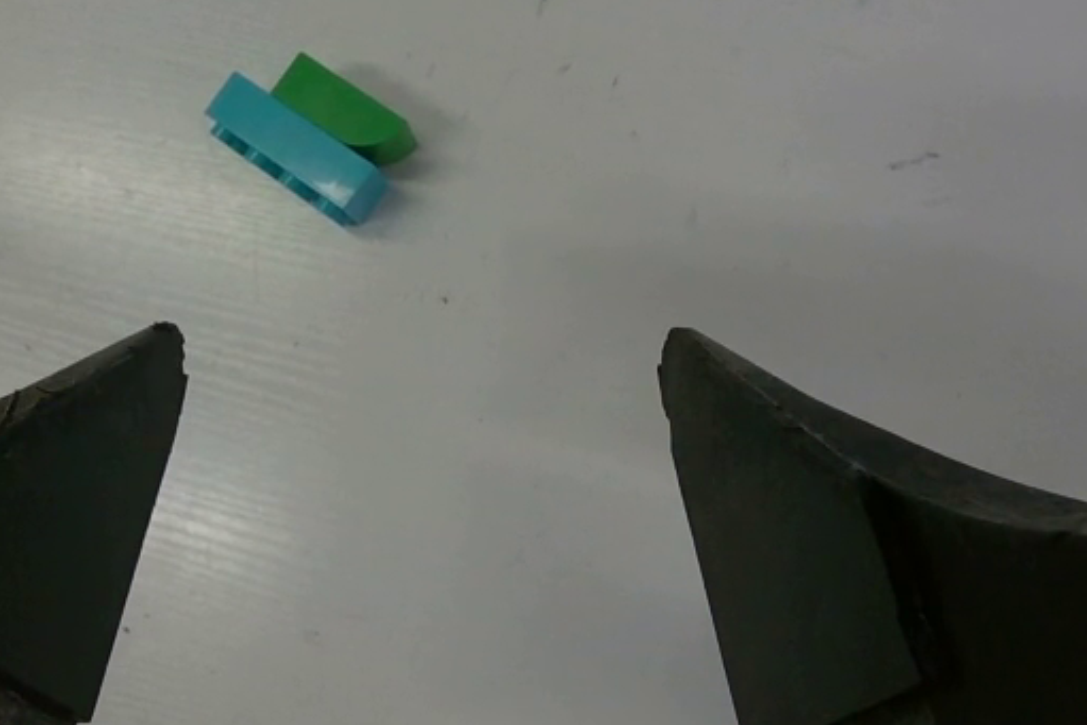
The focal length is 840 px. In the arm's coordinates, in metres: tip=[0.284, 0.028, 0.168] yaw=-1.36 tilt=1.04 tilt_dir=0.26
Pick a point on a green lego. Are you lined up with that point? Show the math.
Green lego: at (311, 90)
Spot straight below the gripper: (479, 366)
Error right in the picture ≈ -0.056 m
Error up in the picture ≈ 0.096 m
Picture right, in the arm's axes = (cos(yaw), sin(yaw)) = (cos(-1.36), sin(-1.36)) = (0.209, -0.978)
Picture up, in the arm's axes = (-sin(yaw), cos(yaw)) = (0.978, 0.209)
Move = error right × picture right + error up × picture up = -0.056 × (0.209, -0.978) + 0.096 × (0.978, 0.209) = (0.082, 0.075) m
Goal = tip + move = (0.284, 0.028) + (0.082, 0.075) = (0.366, 0.103) m
Length of the move = √(0.082² + 0.075²) = 0.111 m
Lined up (within 0.02 m)? 0.111 ≥ 0.02, so no
